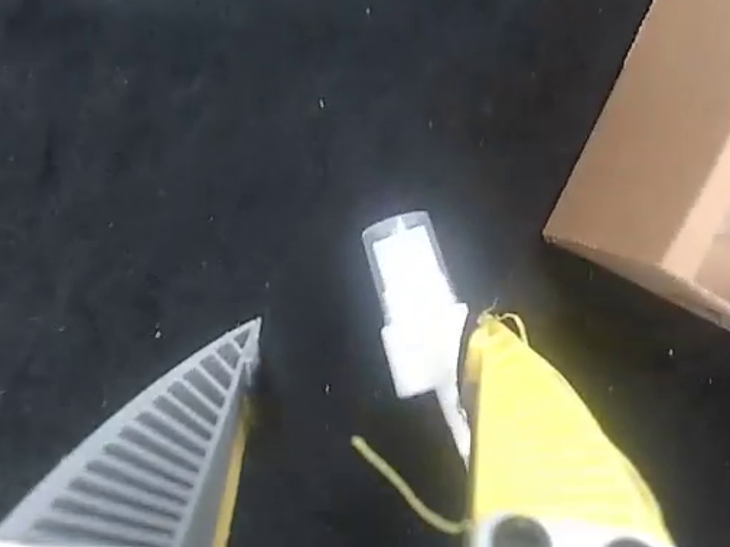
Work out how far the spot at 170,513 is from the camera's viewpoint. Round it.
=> Maybe 9 centimeters.
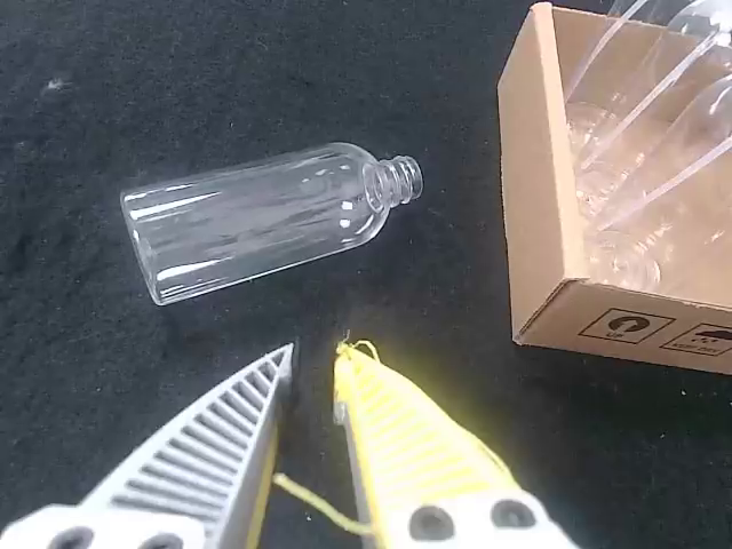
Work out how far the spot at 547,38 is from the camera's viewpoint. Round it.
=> Maybe 23 centimeters.
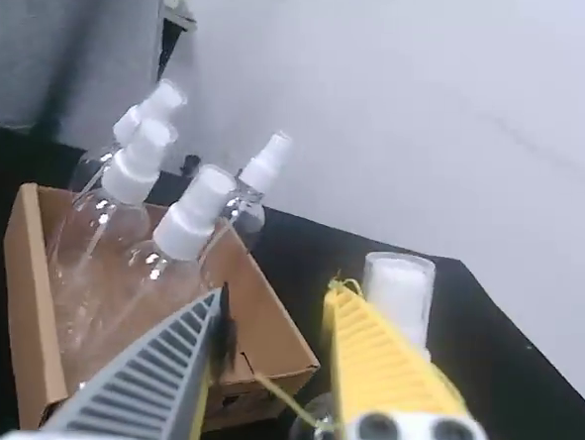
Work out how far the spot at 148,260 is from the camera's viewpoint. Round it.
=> Maybe 21 centimeters.
